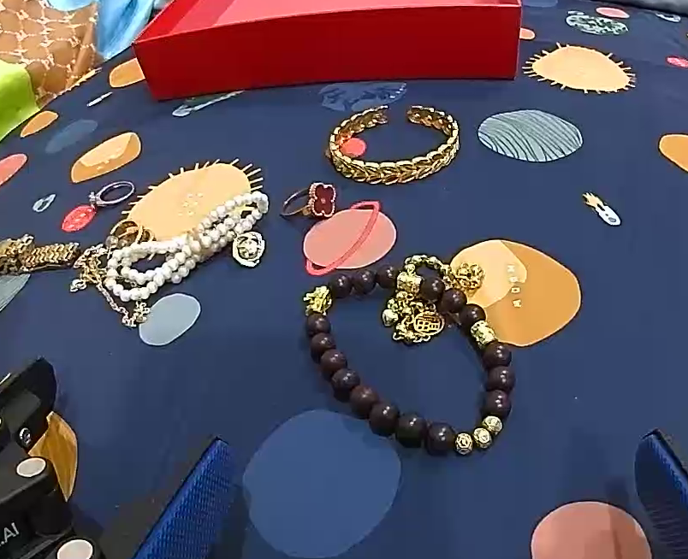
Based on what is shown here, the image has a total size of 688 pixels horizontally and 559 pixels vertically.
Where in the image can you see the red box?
[341, 6]

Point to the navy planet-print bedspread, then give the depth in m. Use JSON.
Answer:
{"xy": [605, 423], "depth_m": 0.127}

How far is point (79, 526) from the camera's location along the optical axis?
0.130 meters

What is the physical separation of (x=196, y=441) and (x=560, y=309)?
4.68 inches

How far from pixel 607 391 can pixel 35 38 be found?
1.810 ft

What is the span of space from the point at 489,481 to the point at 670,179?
0.534ft

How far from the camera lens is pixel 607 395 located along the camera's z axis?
0.133m

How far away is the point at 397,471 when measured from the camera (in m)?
0.130

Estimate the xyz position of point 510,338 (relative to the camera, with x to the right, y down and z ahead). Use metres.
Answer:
(0.050, 0.018, 0.154)

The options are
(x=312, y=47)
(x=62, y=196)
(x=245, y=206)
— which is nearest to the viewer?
(x=245, y=206)

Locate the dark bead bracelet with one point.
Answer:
[408, 355]

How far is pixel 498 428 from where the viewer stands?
130mm

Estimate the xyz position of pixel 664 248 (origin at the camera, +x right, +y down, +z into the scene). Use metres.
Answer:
(0.117, -0.013, 0.169)

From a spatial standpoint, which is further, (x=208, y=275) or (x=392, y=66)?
(x=392, y=66)

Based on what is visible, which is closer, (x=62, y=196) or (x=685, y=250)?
(x=685, y=250)

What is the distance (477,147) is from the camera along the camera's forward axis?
0.761 feet

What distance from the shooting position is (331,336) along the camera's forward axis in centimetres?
16.6

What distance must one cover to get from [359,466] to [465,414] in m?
0.032

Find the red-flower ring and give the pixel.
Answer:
[313,201]

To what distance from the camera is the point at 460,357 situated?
0.152m

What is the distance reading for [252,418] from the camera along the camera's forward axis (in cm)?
14.9
